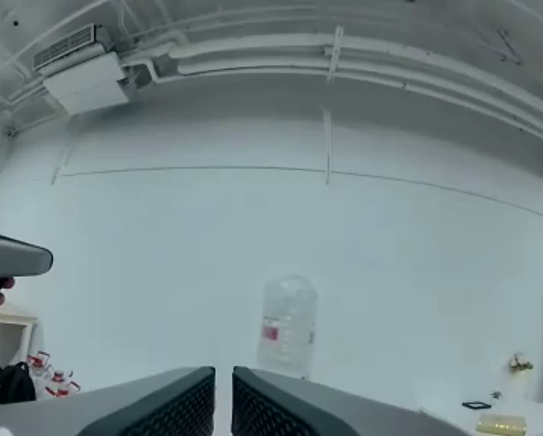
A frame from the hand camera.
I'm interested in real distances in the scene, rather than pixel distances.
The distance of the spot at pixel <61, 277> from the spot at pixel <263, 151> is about 1.80 metres.
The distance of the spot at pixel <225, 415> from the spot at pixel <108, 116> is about 2.87 metres.
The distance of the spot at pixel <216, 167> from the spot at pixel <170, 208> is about 0.43 metres.
